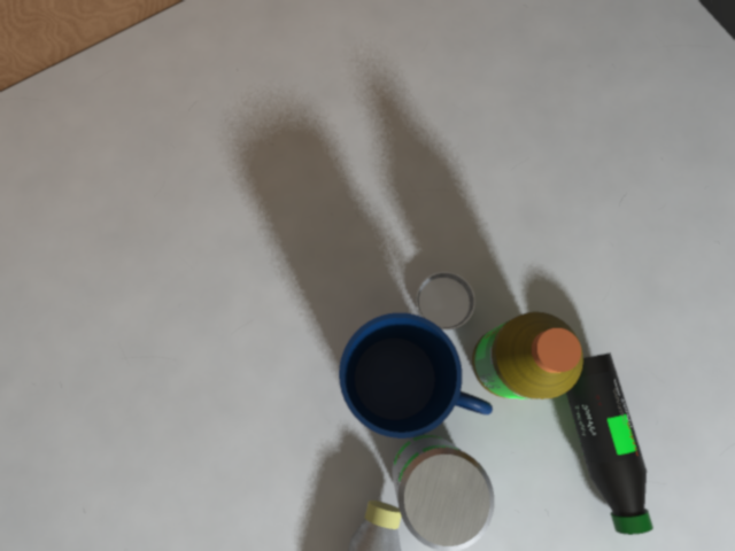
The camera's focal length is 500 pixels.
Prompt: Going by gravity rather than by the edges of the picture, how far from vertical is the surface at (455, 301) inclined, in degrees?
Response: Approx. 90°

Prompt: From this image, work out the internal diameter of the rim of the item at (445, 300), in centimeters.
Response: Approx. 5.4 cm

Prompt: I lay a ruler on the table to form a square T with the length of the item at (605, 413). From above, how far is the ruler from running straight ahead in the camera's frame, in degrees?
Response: Approx. 79°

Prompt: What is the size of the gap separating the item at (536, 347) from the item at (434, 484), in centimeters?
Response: Approx. 6.0 cm

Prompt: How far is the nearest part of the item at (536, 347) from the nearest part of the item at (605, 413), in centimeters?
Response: Approx. 0.8 cm

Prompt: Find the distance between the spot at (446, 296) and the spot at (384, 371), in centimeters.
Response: Approx. 9.5 cm

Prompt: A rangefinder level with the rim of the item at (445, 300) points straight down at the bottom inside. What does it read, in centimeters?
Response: Approx. 1.0 cm

